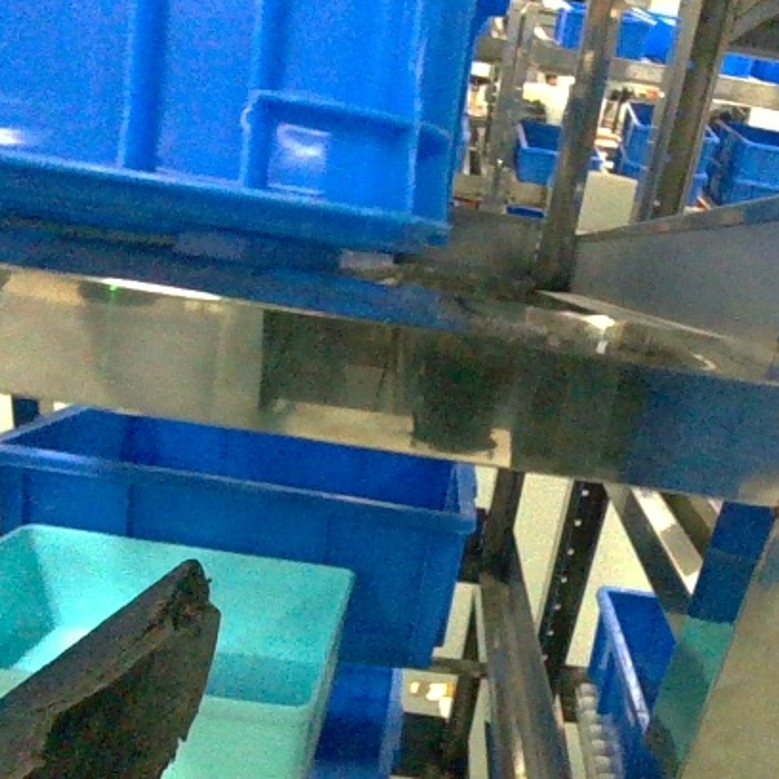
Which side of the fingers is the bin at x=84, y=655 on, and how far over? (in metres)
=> left by 0.048
